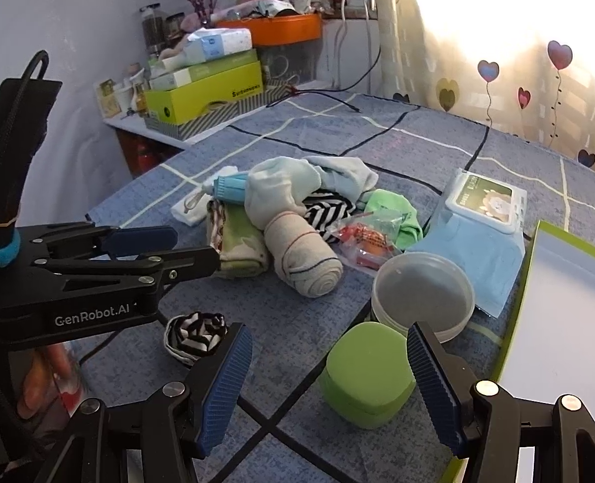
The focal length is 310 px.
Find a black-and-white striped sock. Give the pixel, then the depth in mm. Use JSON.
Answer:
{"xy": [197, 333], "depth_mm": 222}

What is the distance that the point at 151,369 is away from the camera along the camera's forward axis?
0.219 m

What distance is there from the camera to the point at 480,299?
0.197m

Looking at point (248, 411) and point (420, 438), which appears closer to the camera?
point (420, 438)

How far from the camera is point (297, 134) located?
0.510 meters

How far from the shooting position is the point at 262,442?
174mm

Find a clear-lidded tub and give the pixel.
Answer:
(423, 295)

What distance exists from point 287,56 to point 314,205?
0.640 meters

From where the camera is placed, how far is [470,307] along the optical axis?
169mm

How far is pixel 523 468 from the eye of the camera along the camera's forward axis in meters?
0.122

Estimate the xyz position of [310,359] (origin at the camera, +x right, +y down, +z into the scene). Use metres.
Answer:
(0.009, 0.089, 0.220)

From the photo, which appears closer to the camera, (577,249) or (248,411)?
(248,411)

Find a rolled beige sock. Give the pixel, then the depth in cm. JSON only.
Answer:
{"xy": [301, 258], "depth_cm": 24.1}

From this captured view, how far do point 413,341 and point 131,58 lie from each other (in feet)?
4.239

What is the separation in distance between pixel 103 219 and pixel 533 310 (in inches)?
21.61

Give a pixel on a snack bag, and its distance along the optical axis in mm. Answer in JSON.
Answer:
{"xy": [368, 246], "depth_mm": 262}

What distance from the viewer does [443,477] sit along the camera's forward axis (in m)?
0.135

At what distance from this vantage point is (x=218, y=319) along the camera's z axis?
0.225m

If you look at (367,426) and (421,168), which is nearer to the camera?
(367,426)

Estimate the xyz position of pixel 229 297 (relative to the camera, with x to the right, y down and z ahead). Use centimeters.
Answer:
(-6.3, 5.1, 27.2)

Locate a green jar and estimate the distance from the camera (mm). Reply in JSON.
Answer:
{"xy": [368, 375], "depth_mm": 149}

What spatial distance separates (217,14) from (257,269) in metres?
0.823
